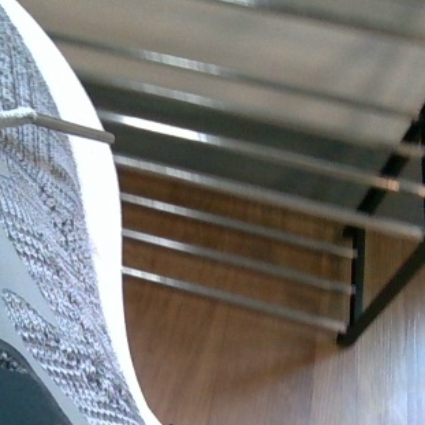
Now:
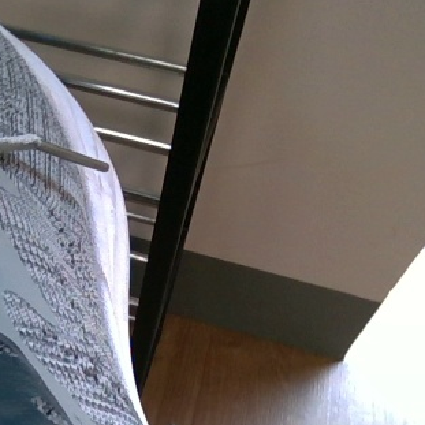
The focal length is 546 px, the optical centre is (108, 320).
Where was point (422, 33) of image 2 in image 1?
out of view
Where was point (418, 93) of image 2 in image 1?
out of view
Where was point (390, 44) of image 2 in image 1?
out of view
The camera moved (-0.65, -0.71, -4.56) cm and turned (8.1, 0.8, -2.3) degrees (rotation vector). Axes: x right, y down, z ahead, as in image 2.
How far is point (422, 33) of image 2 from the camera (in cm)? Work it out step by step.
Match in image 1: out of view, so can't triangulate
Estimated depth ≈ 41.6 cm
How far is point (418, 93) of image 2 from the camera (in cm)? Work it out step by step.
Match in image 1: out of view, so can't triangulate
Estimated depth ≈ 44.7 cm
